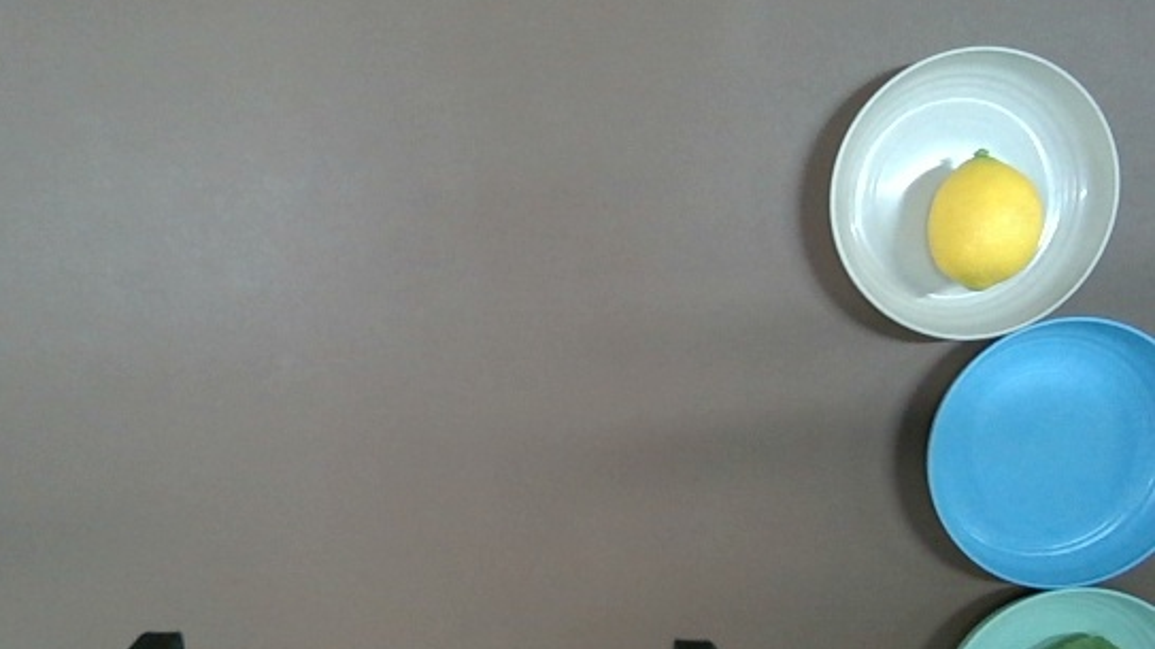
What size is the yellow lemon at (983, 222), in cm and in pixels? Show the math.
Actual size ≈ 7.3 cm
Opposite edges: (944, 183), (1025, 265)
Size in the image = √((1025 - 944)² + (265 - 183)²) = 115 px
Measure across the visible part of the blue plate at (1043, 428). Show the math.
Actual size ≈ 19.3 cm
Opposite edges: (1041, 324), (1041, 586)
Size in the image = 586 - 324 = 262 px
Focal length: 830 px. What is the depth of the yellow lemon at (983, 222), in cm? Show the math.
Depth = focal length · actual size / size in the image = 830 · 7.3 / 115 = 52.7 cm
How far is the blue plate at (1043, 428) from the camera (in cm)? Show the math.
Depth = focal length · actual size / size in the image = 830 · 19.3 / 262 = 61.1 cm
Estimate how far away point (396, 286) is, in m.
0.594
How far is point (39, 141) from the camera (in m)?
0.583
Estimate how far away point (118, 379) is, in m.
0.604
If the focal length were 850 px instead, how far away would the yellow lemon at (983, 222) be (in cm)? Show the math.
Depth = focal length · actual size / size in the image = 850 · 7.3 / 115 = 54.0 cm
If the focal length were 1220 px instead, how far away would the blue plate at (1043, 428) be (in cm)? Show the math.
Depth = focal length · actual size / size in the image = 1220 · 19.3 / 262 = 89.9 cm
